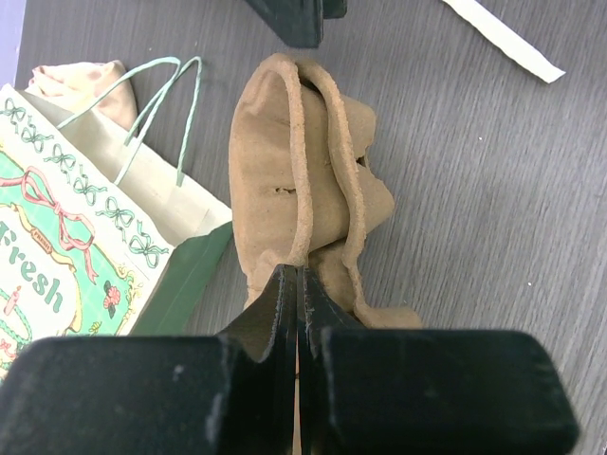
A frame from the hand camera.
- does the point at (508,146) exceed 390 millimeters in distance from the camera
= no
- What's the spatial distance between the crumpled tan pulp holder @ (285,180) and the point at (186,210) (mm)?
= 161
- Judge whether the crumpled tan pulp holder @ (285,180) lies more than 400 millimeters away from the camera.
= no
